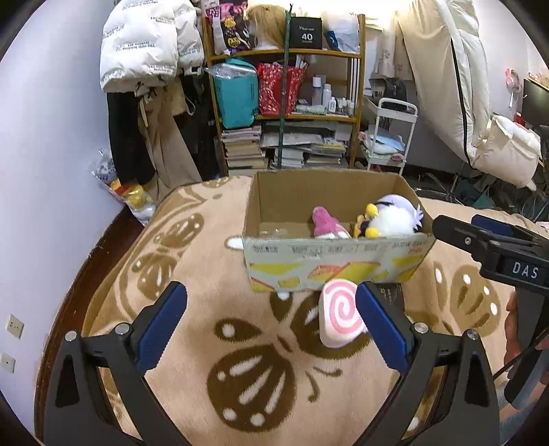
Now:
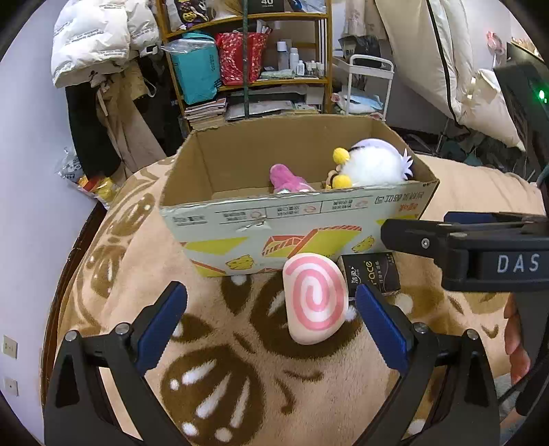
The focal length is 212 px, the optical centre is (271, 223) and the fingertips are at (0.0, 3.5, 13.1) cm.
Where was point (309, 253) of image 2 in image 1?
[342, 279]
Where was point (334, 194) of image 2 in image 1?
[366, 240]
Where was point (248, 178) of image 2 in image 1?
[292, 214]
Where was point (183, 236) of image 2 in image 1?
[253, 259]
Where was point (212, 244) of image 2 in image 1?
[273, 267]
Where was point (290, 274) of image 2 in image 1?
[328, 293]
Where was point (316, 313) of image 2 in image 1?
[345, 322]
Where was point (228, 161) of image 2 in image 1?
[278, 199]
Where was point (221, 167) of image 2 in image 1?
[272, 204]
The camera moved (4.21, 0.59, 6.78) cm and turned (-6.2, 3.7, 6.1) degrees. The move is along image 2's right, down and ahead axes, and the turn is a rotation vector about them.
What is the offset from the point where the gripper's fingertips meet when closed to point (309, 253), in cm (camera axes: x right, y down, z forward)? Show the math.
Same point in image 1: (342, 279)
Lens distortion: too large to triangulate
Depth by eye ≈ 18.6 cm
Right of the camera = (x - centre x) · depth / focal length = (309 - 271) · 18.6 / 212 = 3.3 cm
Down from the camera = (y - centre y) · depth / focal length = (253 - 223) · 18.6 / 212 = 2.6 cm
From the fingertips = (right, down, depth) - fingertips = (3.3, 2.6, 18.6) - (0.0, 3.5, 13.1) = (3.3, -0.9, 5.5) cm
Between the fingers? no
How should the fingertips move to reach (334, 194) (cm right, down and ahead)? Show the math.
Same point in image 1: (366, 240)
Lens distortion: too large to triangulate
Depth by eye ≈ 14.0 cm
Right of the camera ≈ 4.3 cm
Down from the camera ≈ -2.0 cm
From the fingertips = (right, down, depth) - fingertips = (4.3, -2.0, 14.0) - (0.0, 3.5, 13.1) = (4.3, -5.5, 0.9) cm
Between the fingers? no
